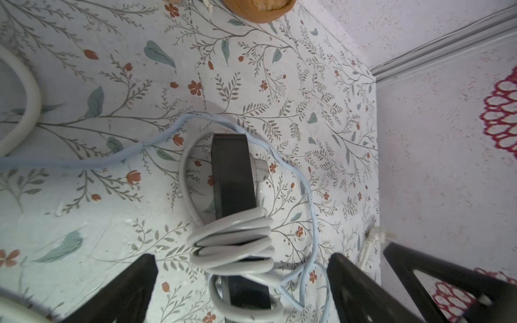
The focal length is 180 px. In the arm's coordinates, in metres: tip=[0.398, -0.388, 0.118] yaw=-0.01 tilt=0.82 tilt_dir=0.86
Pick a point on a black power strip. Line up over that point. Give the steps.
Black power strip: pixel (246, 294)
Going straight down, the gripper lands at: (213, 242)
Error right in the picture ≈ 0.022 m
Error up in the picture ≈ -0.035 m
Picture right, in the arm's axes = (cos(yaw), sin(yaw)) = (cos(-0.01), sin(-0.01)) = (1.000, -0.010)
Picture up, in the arm's axes = (-sin(yaw), cos(yaw)) = (0.010, 1.000)
Move = error right · picture right + error up · picture up = 0.022 · (1.000, -0.010) + (-0.035) · (0.010, 1.000) = (0.022, -0.035) m
Goal = tip + move = (0.398, -0.388) + (0.022, -0.035) = (0.420, -0.423) m
Length of the move = √(0.022² + (-0.035)²) = 0.041 m
Lined up before the move (within 0.02 m)? 0.041 ≥ 0.02, so no
